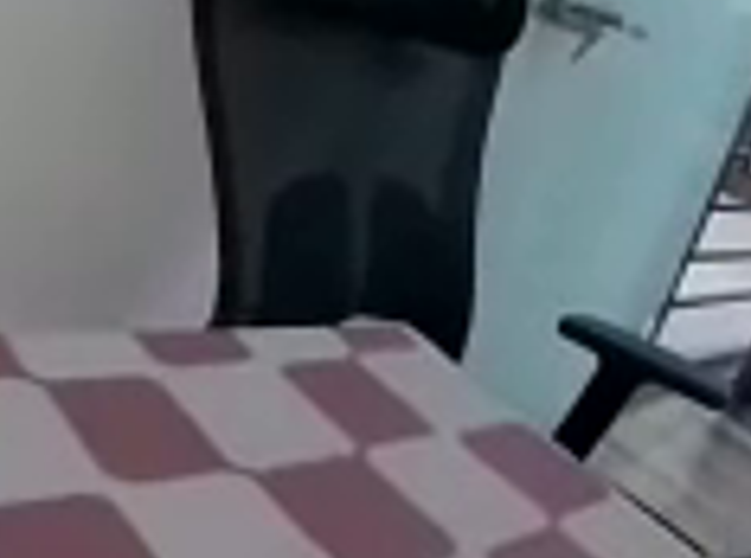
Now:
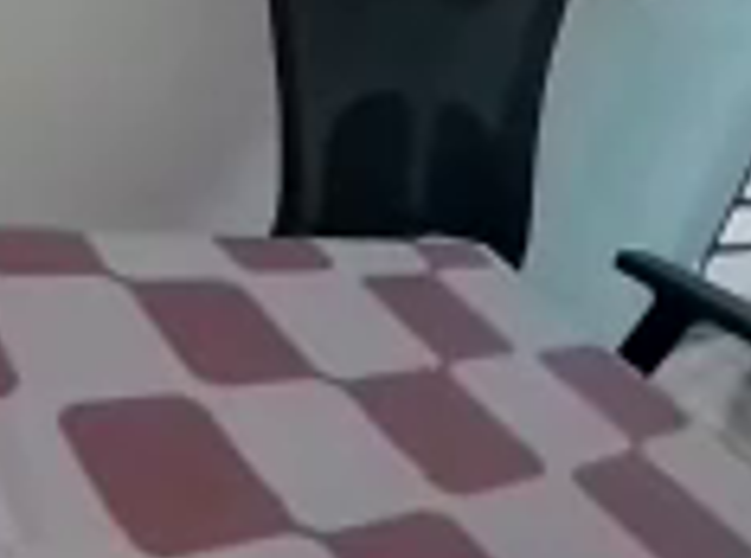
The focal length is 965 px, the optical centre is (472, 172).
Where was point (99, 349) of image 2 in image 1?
[13, 452]
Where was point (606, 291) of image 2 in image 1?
[548, 358]
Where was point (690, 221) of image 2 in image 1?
[638, 281]
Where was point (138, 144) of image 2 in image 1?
[77, 233]
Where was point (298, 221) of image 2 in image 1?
[235, 305]
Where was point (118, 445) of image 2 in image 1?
[28, 547]
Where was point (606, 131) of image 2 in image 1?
[550, 197]
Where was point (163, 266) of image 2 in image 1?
[81, 364]
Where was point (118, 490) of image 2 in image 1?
out of view
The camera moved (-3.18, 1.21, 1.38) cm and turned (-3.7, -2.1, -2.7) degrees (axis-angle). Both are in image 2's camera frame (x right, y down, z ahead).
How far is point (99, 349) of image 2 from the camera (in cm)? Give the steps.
In image 1: (13, 452)
Lens distortion: too large to triangulate
Depth by eye ≈ 38.3 cm
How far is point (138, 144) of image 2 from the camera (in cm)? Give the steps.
In image 1: (77, 233)
Lens distortion: too large to triangulate
Depth by eye ≈ 110.7 cm
